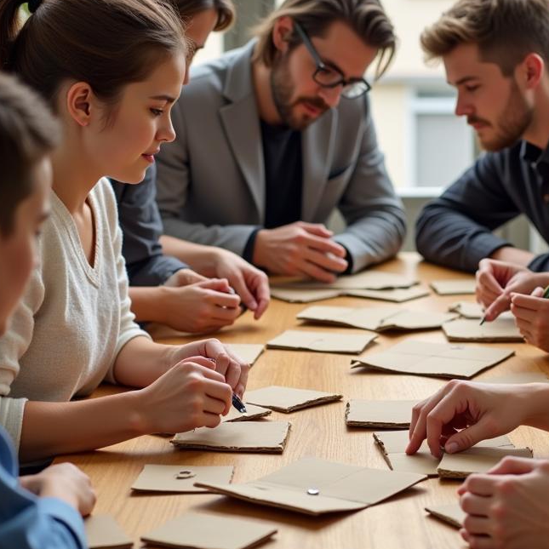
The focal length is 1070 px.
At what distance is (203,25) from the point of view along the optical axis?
2338mm

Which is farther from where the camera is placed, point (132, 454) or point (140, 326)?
point (140, 326)

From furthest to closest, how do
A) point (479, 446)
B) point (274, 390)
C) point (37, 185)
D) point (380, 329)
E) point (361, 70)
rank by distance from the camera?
point (361, 70), point (380, 329), point (274, 390), point (479, 446), point (37, 185)

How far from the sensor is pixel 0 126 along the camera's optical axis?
98 cm

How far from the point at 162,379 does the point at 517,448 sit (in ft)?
1.53

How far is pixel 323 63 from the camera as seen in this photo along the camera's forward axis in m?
2.65

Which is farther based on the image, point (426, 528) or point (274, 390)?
point (274, 390)

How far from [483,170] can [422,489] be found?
1.75 m

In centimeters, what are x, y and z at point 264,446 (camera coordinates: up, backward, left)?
(-22, -136, 1)

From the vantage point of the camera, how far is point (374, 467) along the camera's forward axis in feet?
4.27

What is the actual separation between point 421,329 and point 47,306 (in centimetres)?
83

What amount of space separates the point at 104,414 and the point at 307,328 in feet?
2.54

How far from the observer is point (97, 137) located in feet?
5.11

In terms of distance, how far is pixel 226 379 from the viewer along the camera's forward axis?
5.09 feet

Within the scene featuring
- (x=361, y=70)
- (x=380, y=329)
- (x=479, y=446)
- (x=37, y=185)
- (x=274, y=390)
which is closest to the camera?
(x=37, y=185)

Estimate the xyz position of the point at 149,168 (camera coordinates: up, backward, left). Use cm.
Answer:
(23, -240, 28)

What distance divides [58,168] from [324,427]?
528 mm

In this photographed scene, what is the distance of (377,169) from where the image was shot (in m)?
3.03

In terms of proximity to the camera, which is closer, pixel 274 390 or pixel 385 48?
pixel 274 390

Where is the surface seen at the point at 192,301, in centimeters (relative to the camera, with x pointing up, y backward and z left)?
(-5, -202, 15)

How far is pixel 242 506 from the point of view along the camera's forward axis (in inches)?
46.7

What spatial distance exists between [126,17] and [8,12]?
0.18m

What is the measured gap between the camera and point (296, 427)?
4.82 feet
